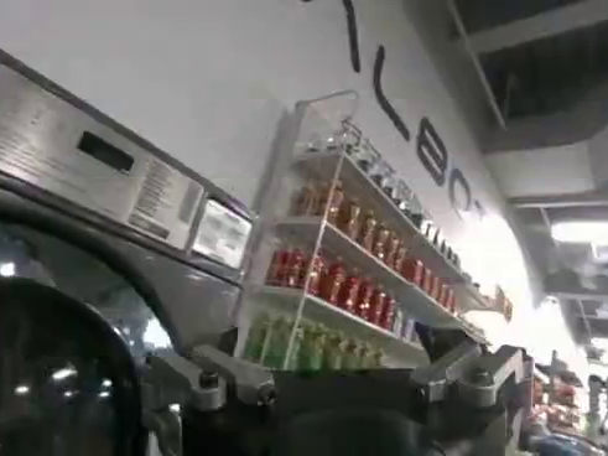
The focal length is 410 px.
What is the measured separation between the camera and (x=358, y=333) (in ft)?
7.115

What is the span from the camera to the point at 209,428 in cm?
11.9

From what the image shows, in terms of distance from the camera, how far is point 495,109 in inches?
157.84

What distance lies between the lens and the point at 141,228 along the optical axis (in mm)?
574

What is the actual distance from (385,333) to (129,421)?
1835 millimetres

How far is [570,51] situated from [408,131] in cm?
201.5

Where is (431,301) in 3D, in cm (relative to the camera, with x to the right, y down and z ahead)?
(82.8, 47.8, 263.7)

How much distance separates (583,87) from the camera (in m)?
3.923

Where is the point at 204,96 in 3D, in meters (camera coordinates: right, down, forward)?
(-0.407, -0.541, 1.703)

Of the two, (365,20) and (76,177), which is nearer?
(76,177)

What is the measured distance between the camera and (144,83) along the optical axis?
4.943ft

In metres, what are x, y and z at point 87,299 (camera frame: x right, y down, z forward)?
(-0.276, 0.091, 0.523)

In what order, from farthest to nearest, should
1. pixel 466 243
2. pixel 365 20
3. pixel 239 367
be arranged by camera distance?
pixel 466 243 > pixel 365 20 > pixel 239 367

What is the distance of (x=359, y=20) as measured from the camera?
8.540 ft

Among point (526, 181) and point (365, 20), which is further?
point (526, 181)

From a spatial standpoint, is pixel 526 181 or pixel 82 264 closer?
pixel 82 264

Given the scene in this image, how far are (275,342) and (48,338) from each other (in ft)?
4.232

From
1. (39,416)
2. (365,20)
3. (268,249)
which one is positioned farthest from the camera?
(365,20)

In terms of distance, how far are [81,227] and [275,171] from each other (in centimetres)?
152.0

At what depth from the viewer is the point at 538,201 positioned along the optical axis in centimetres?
487.1

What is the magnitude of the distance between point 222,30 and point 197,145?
52.9cm

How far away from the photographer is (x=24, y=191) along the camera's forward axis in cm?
46.3

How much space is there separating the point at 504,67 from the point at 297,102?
304.6 cm
